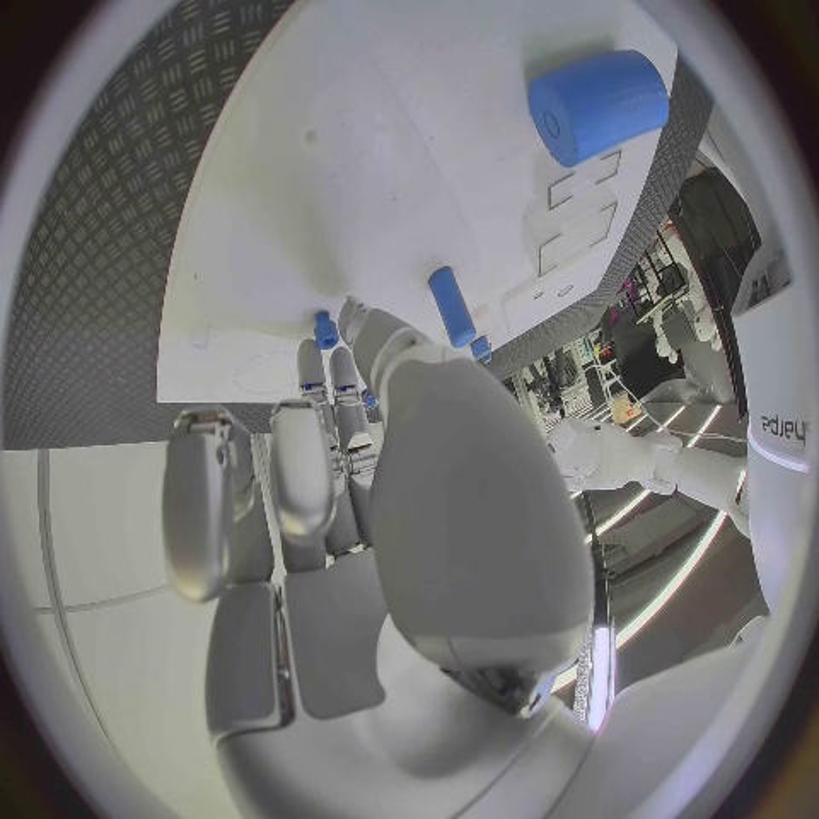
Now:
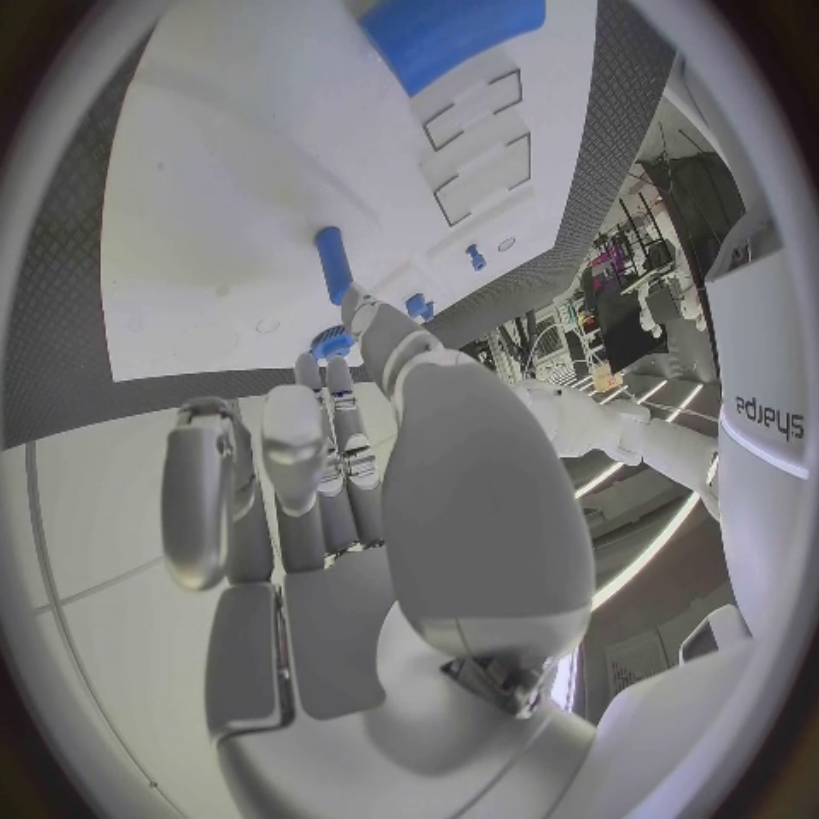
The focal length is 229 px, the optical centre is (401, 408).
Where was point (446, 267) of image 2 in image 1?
[513, 311]
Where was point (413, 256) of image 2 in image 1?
[492, 300]
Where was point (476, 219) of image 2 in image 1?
[556, 270]
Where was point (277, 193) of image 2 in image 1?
[408, 220]
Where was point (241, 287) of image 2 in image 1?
[334, 314]
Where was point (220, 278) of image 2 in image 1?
[317, 301]
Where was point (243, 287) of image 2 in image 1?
[335, 315]
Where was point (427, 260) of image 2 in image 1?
[501, 304]
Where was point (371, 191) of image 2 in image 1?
[484, 237]
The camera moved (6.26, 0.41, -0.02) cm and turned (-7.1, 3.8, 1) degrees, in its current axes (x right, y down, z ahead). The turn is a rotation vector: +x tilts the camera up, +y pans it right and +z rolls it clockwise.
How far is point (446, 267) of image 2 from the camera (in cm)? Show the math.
Match in image 1: (513, 311)
Lens distortion: too large to triangulate
Estimated depth ≈ 23.3 cm
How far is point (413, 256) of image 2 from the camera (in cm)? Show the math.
Match in image 1: (492, 300)
Lens distortion: too large to triangulate
Estimated depth ≈ 19.9 cm
